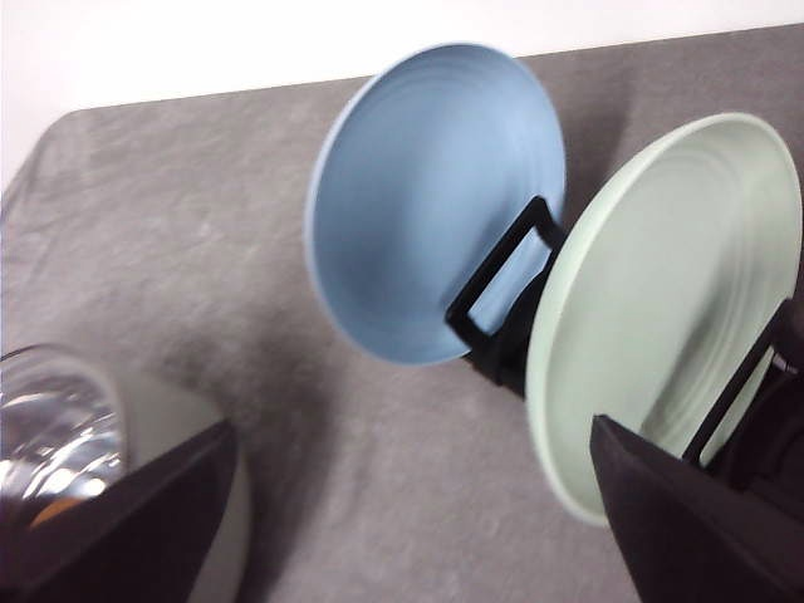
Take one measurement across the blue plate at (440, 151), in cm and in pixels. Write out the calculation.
Physical span ~ 19.2 cm
Edge pixels: (339, 327), (518, 63)
Span in pixels = sqrt((518 - 339)**2 + (327 - 63)**2) = 319 px
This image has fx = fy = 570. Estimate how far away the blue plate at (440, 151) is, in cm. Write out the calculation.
Distance = focal length * physical span / span in pixels = 570 * 19.2 / 319 = 34.3 cm
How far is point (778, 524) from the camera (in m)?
0.08
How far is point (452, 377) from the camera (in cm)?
42.5
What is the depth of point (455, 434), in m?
0.41
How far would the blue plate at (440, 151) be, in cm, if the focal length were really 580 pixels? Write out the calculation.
Distance = focal length * physical span / span in pixels = 580 * 19.2 / 319 = 34.9 cm
